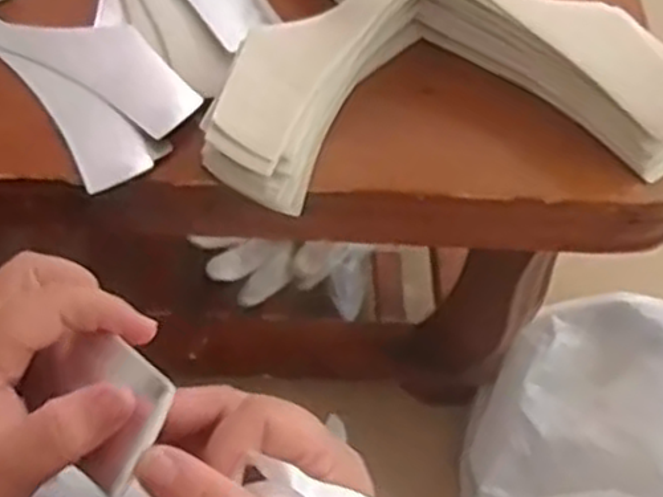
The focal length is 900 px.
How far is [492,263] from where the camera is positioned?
29.59 inches

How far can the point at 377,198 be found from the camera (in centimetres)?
57.8

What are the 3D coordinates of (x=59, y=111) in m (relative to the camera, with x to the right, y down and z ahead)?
(-0.175, -0.088, 0.555)

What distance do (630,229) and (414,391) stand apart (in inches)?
15.03

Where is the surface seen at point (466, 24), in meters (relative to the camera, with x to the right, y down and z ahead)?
(0.086, -0.149, 0.610)

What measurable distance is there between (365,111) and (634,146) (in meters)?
0.166

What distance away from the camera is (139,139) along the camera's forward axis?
1.783ft

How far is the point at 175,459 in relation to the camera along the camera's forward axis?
0.998 ft

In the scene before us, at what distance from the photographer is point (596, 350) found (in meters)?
0.895

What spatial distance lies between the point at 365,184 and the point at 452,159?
6.0 centimetres

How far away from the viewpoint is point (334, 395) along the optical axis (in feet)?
2.994

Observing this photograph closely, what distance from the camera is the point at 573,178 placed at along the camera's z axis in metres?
0.600

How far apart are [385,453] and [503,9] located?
52.3cm

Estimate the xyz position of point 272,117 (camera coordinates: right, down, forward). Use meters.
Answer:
(-0.036, -0.076, 0.517)

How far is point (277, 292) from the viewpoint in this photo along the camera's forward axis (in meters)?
0.915

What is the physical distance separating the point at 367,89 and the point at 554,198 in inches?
5.37

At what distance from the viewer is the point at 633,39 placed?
583mm

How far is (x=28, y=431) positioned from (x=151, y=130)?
0.272 metres
